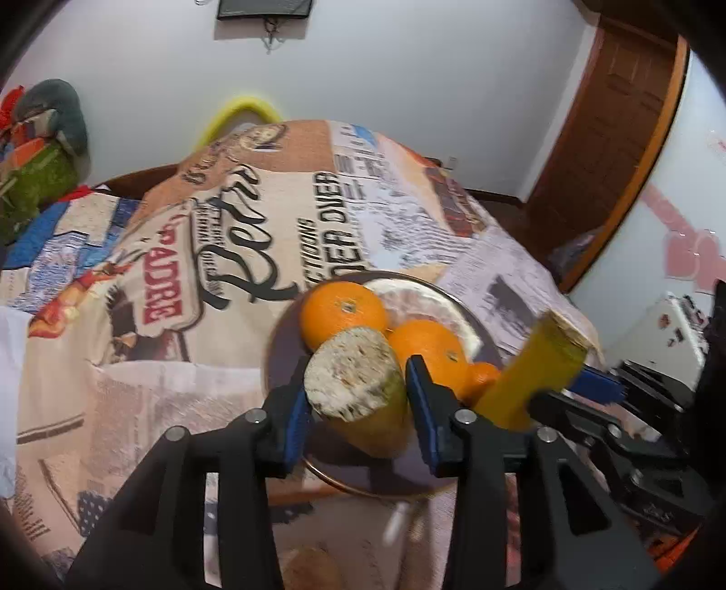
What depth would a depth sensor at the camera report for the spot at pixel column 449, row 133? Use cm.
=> 145.0
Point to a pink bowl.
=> pink bowl not visible
